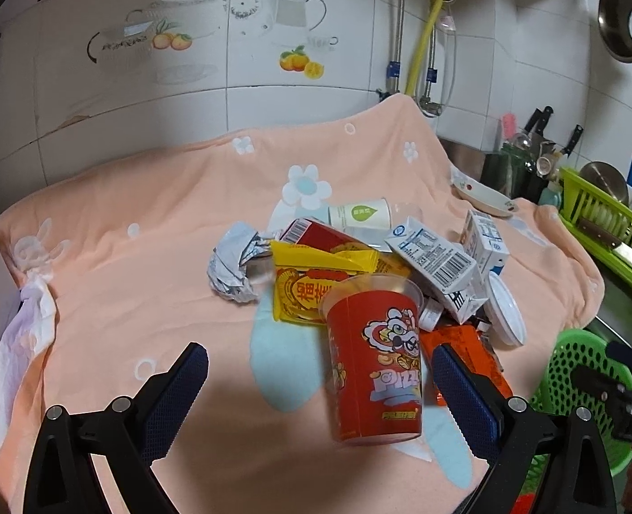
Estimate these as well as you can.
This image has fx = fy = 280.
Is the peach towel seen at 147,256 at less than 50 centimetres from the camera? Write 1 for yes and 0 for no.

1

In this picture, how far from the camera is the crumpled foil ball seen at 235,265? Round it. Don't use digits.

twenty-five centimetres

Estimate the true distance between the yellow wrapper seen at 313,278 and the red cup seen at 374,359. Round it. Don't use digits.

nine centimetres

Give the range difference of the point at 409,67 relative to the yellow wrapper seen at 313,278. Round it. Don't use digits.

thirty-one centimetres

In three-dimensional space, how far apart are the peach towel seen at 147,256 and the crumpled foil ball seen at 235,265? Round it. Don't use digits.

twenty centimetres

Give me the direct distance from the point at 213,369 to the point at 409,67. Round it. Don't use digits.

seventy-five centimetres

Distance of the red cup seen at 374,359 from the lens? Round it. Don't use digits.

seventeen centimetres

